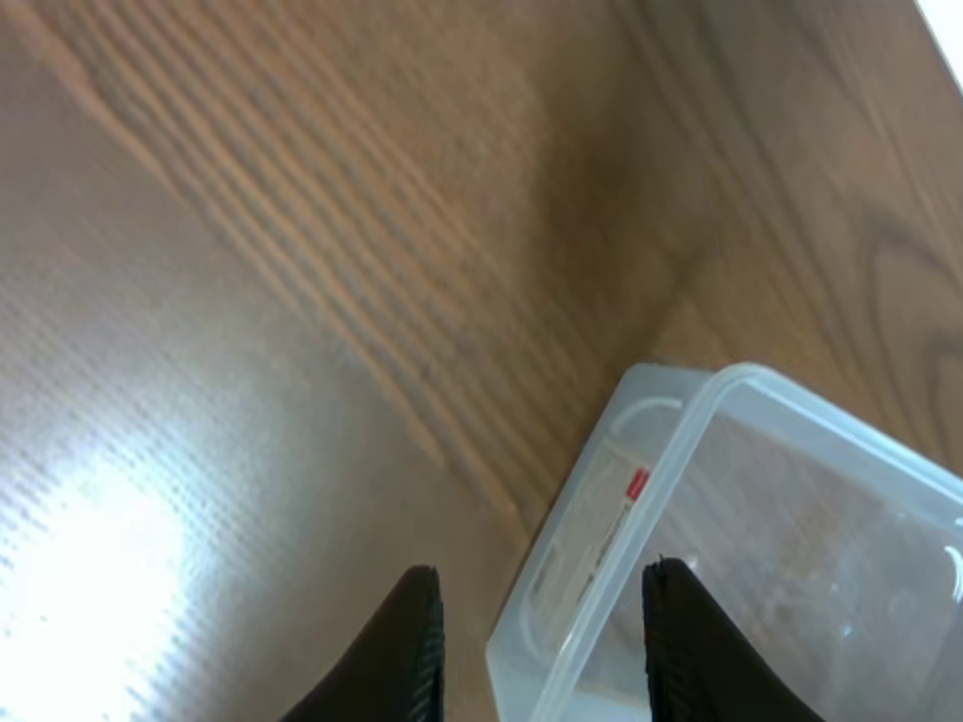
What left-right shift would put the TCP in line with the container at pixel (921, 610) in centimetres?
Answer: I'd say 21.7 cm right.
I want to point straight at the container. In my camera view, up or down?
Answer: Should be down.
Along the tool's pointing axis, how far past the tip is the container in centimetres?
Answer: Around 22.5 cm to go.
